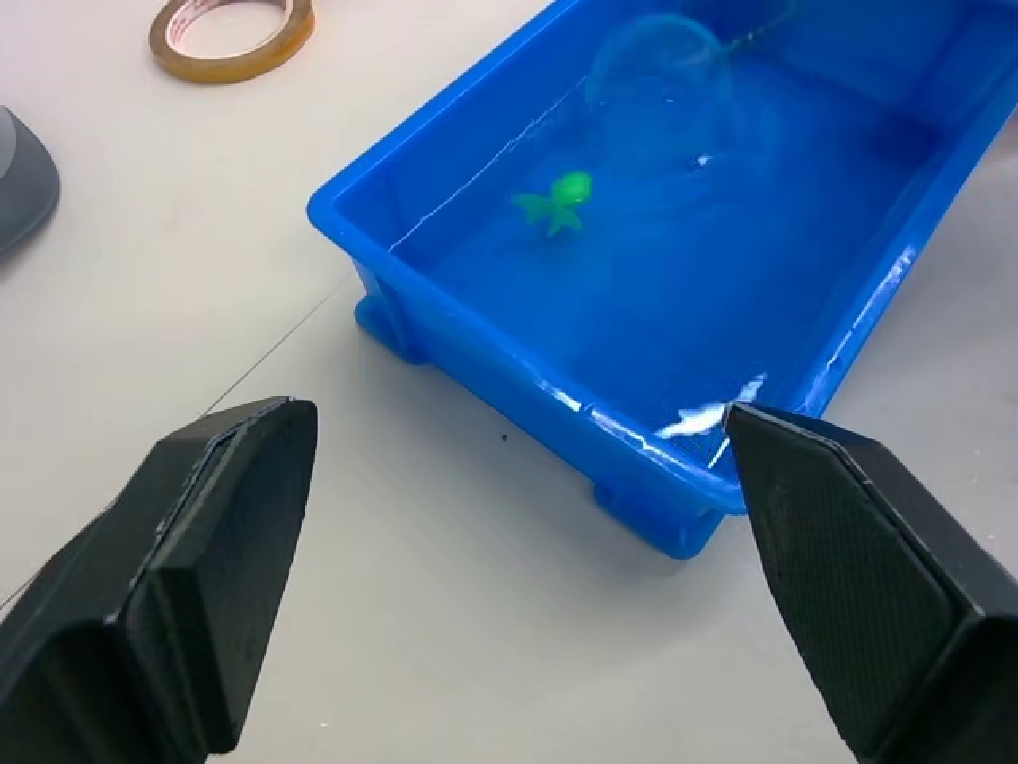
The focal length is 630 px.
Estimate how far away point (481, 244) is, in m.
0.28
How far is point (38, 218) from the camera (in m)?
0.33
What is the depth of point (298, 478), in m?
0.09
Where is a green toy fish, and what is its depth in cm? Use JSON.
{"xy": [575, 187], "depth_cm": 28.4}
